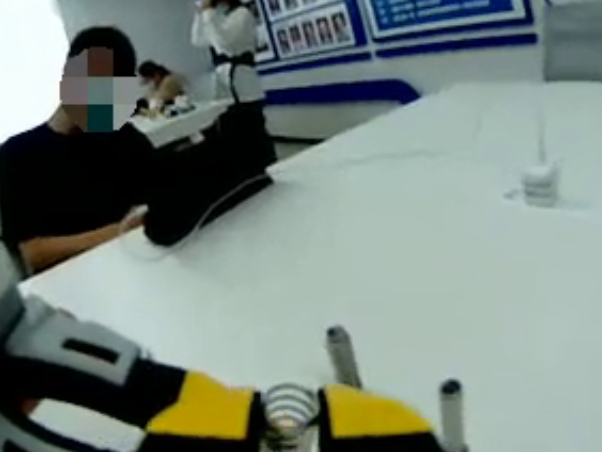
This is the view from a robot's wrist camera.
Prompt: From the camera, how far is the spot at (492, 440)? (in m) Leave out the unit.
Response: 0.22

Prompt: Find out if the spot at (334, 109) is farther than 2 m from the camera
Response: yes

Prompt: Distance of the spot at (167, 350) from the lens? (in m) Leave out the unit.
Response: 0.38

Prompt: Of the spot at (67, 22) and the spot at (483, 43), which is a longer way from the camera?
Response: spot at (67, 22)

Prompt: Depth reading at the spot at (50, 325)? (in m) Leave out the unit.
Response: 0.17

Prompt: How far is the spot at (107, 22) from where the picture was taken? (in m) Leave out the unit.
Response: 4.04

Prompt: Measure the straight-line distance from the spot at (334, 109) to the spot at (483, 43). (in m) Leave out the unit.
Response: 1.56

